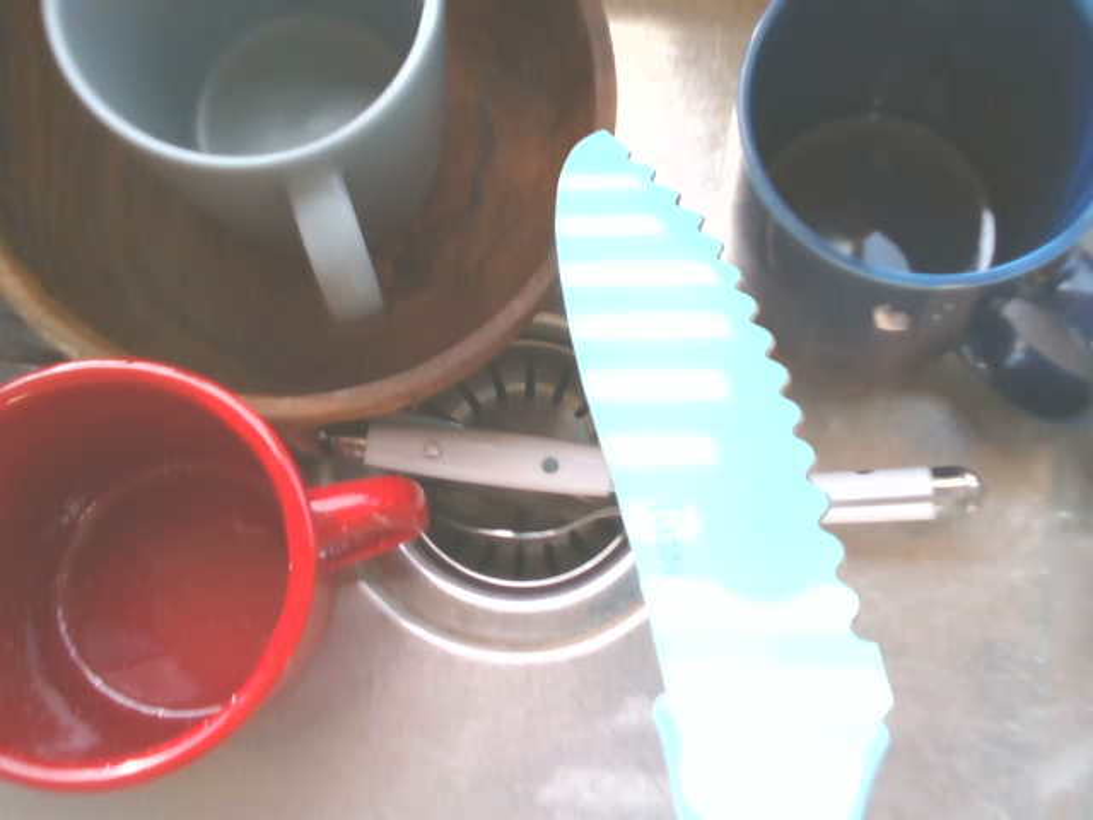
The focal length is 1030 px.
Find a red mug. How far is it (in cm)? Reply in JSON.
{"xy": [173, 556], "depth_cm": 30.5}
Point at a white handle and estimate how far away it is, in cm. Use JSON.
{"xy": [320, 200], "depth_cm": 23.5}
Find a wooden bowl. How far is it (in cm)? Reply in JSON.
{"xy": [115, 269], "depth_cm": 29.7}
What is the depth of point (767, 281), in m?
0.27
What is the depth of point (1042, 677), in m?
0.30
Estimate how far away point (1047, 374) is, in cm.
26.0
